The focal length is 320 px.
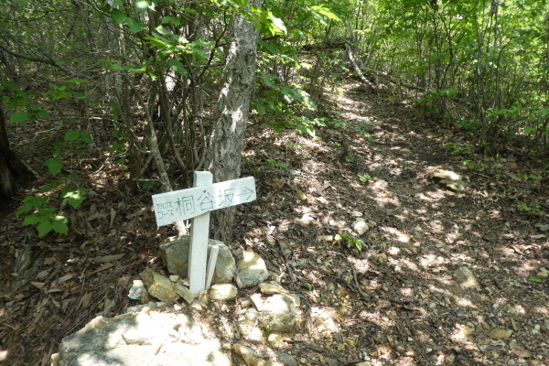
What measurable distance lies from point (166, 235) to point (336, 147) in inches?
152

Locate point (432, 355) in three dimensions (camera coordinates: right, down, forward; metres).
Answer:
(1.36, 1.49, 2.80)

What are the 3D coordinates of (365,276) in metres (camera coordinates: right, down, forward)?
(0.99, 1.02, 3.53)

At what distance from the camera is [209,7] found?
262 centimetres

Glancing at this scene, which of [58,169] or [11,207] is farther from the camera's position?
[11,207]

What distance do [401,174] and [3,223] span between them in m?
5.88

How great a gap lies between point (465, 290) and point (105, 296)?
3.65m

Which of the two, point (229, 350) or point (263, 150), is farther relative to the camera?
point (263, 150)

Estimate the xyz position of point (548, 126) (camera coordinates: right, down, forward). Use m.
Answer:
(4.80, -0.99, 5.68)

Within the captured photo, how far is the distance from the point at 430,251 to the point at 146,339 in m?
3.41

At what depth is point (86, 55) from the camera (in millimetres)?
3381

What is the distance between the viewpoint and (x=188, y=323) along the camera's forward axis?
95.0 inches

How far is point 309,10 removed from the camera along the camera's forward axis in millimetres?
2152

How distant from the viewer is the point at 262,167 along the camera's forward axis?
16.0 feet

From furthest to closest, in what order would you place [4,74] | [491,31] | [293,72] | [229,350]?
[293,72] > [491,31] > [4,74] > [229,350]

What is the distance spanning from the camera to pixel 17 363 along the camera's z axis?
261 cm

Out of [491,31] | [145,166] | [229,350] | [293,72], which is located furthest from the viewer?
[293,72]

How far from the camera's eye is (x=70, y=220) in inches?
144

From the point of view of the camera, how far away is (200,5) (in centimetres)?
246

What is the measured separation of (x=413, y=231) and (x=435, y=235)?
0.29 meters

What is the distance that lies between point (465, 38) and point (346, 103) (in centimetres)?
320

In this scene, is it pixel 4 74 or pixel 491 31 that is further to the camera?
pixel 491 31

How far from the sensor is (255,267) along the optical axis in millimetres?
3062
